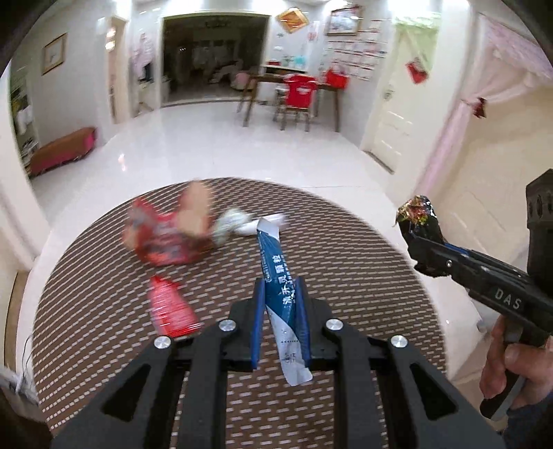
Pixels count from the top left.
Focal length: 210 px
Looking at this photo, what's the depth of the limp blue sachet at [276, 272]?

It's 12.4 cm away.

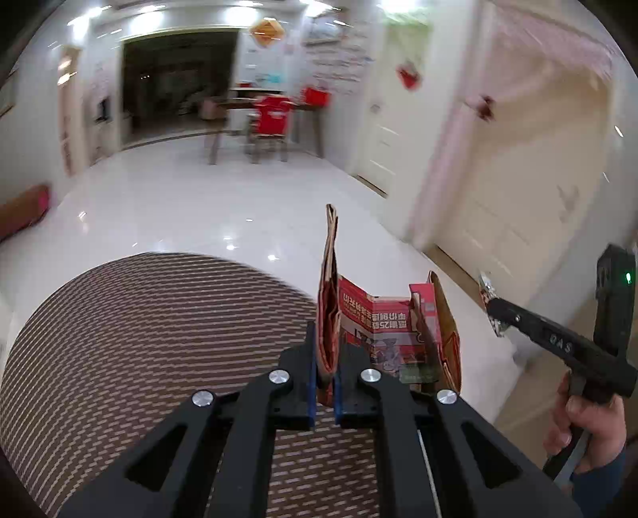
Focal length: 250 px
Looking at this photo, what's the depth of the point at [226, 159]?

It's 264.5 cm away.

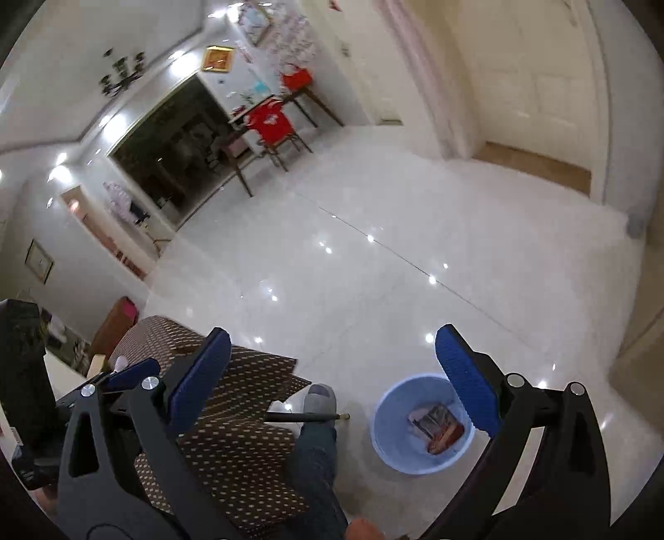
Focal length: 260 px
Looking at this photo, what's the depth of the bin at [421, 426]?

It's 59.9 cm away.

